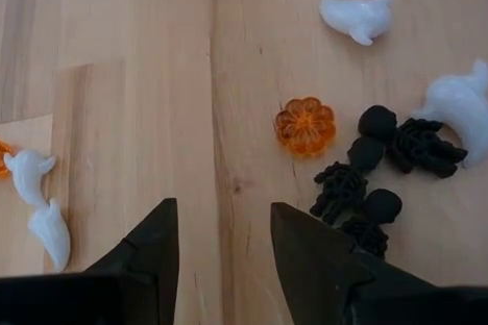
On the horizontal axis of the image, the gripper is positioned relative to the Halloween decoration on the left.
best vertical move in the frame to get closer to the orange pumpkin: up
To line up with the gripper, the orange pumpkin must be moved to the left in this image.
